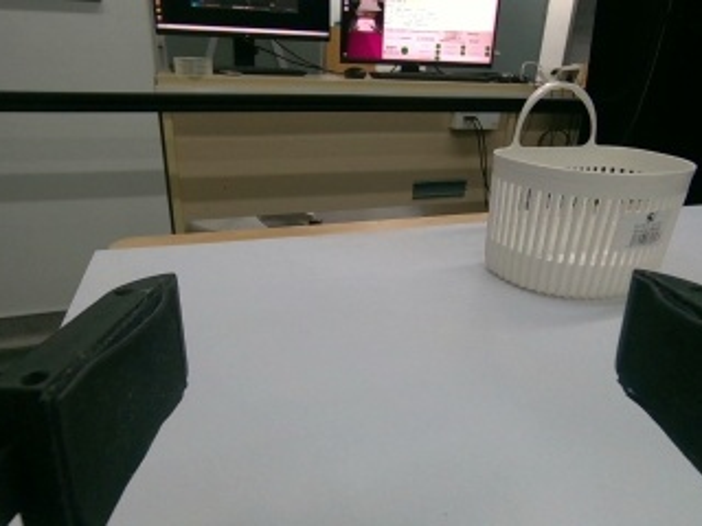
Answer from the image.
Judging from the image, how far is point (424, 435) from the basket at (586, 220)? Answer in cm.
20.9

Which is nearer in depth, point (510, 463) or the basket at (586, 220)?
point (510, 463)

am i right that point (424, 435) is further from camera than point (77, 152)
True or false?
False

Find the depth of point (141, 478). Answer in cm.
20.0

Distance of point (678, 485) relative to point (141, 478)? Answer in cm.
23.1

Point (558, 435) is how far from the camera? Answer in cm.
23.2

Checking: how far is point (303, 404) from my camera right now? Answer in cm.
24.9

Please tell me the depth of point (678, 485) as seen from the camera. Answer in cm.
20.5

